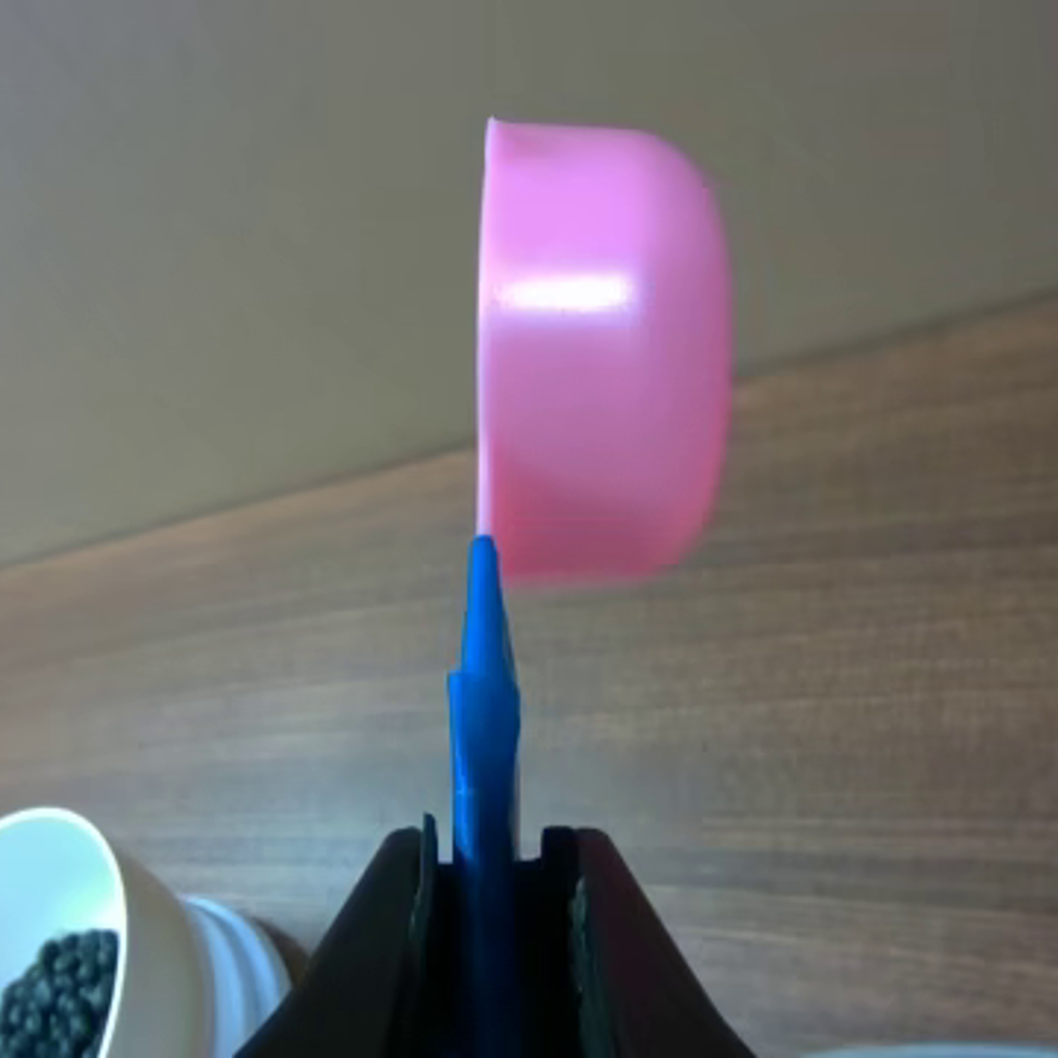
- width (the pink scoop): 3.7 cm
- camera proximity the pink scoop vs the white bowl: the pink scoop
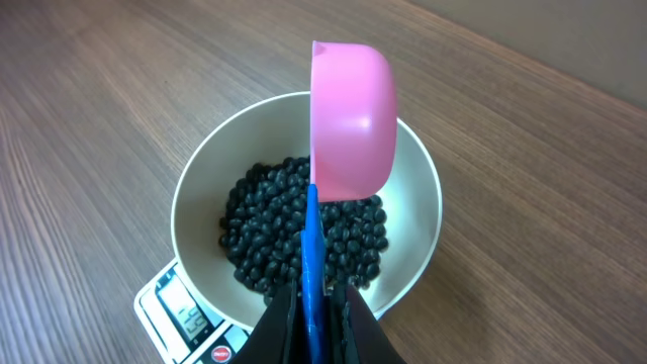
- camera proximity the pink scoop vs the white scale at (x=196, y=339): the pink scoop
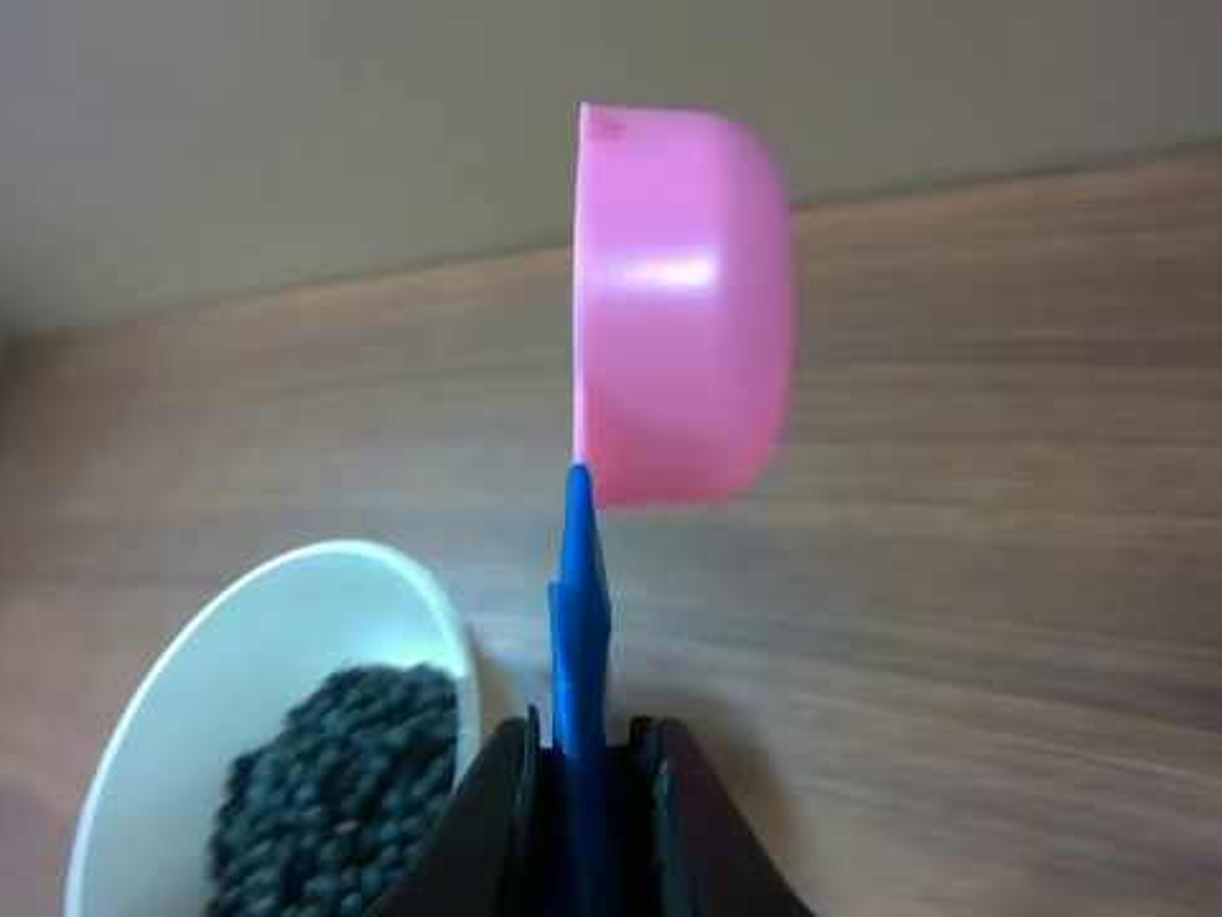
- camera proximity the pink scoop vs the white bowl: the pink scoop
